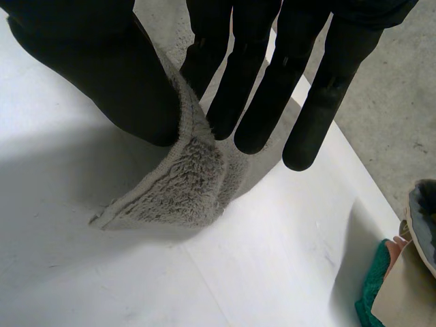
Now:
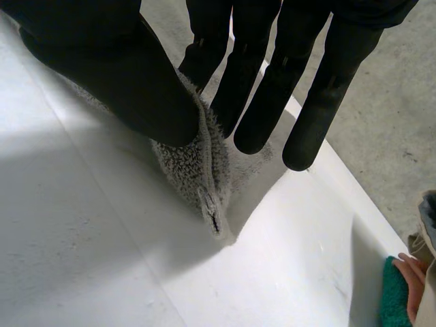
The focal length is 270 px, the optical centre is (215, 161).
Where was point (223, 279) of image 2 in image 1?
[227, 237]
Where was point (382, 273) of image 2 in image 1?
[374, 252]
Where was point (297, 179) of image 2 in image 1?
hidden
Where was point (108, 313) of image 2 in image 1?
[142, 247]
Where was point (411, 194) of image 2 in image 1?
hidden
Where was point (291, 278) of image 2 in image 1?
[284, 244]
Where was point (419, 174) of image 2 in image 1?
[427, 165]
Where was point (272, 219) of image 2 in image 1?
[273, 195]
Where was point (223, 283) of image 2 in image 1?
[226, 239]
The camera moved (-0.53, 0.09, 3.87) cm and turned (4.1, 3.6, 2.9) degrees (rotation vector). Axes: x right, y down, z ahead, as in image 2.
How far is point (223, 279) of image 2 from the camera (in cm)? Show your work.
In image 1: (227, 237)
Lens distortion: small
Without the rotation = (227, 237) rotated by (-4.1, -3.6, -2.9) degrees = (215, 258)
Disparity in y = 258 - 279 = -21 px
Pixels from centre = 258 - 161 = 97 px
Depth = (focal length · move down - pixels from centre · move ahead) / disparity = (270 · 0.09 - 97 · 3.87) / (-21) = (24.3 - 375.39) / (-21) = -351.09 / (-21) = 16.7 cm
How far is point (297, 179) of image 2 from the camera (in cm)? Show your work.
In image 1: hidden, so can't triangulate
Depth ≈ 32.8 cm
